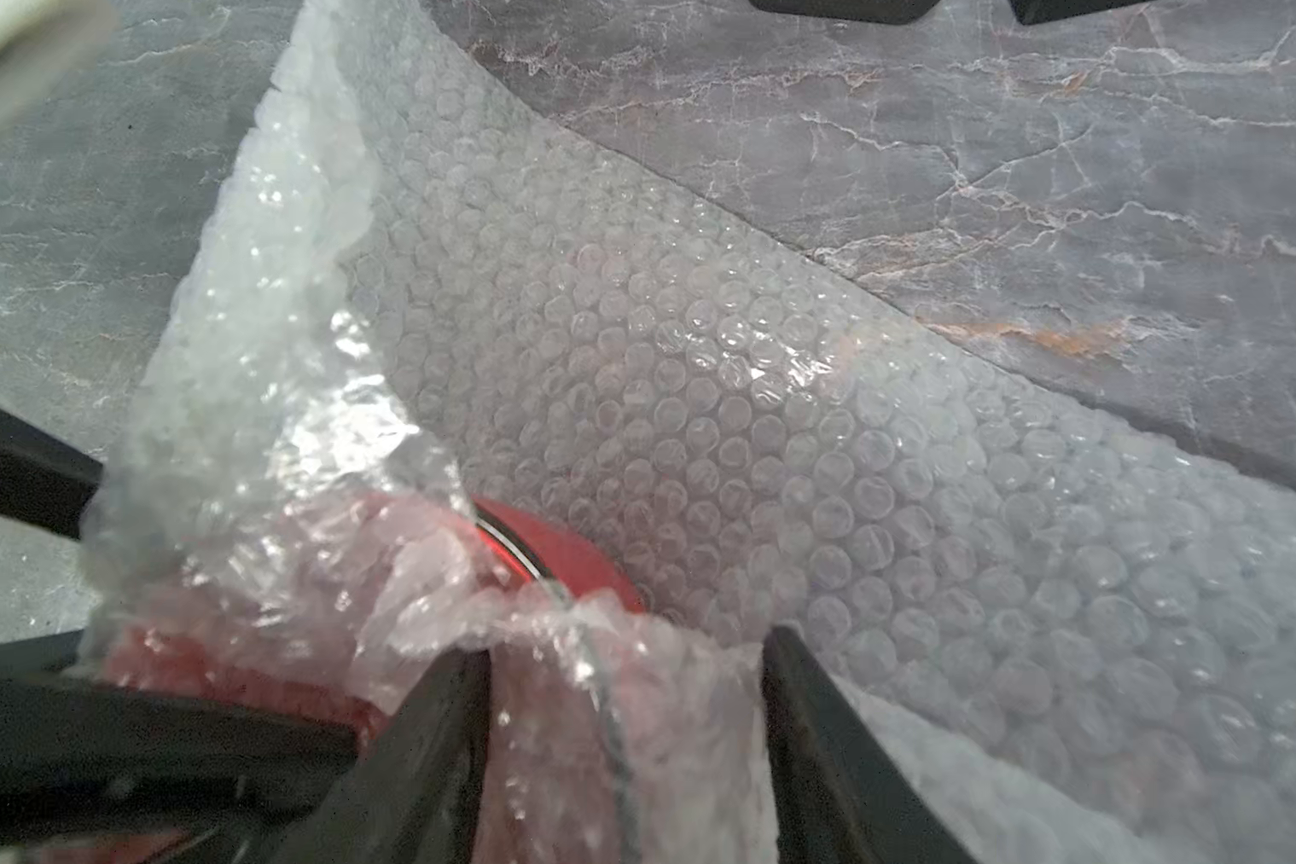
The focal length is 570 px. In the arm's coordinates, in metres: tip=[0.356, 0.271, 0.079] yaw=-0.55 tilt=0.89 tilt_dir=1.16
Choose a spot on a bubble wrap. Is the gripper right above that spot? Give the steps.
Bubble wrap: at (525, 319)
Spot straight below the gripper: (675, 653)
Offset right in the image ≈ -0.048 m
Offset up in the image ≈ 0.095 m
Image right, in the arm's axes = (cos(yaw), sin(yaw)) = (cos(-0.55), sin(-0.55)) = (0.853, -0.523)
Image up, in the arm's axes = (-sin(yaw), cos(yaw)) = (0.523, 0.853)
Move = offset right × image right + offset up × image up = -0.048 × (0.853, -0.523) + 0.095 × (0.523, 0.853) = (0.009, 0.106) m
New position = tip + move = (0.356, 0.271) + (0.009, 0.106) = (0.365, 0.377) m
Length of the move = √(0.009² + 0.106²) = 0.106 m
Lined up (within 0.02 m)? 0.106 ≥ 0.02, so no
